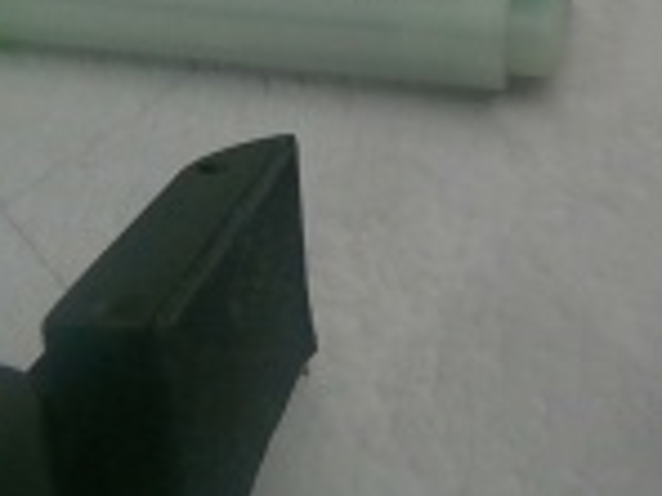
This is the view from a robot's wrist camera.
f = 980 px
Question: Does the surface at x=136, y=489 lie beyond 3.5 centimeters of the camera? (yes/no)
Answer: yes

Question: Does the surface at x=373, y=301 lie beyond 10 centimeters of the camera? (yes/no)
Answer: yes

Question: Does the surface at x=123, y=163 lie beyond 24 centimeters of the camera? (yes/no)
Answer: no

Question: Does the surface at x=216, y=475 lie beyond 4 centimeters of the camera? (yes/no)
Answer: yes

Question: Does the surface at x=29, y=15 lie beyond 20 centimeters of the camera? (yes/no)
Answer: no

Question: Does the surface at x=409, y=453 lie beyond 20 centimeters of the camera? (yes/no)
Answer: no

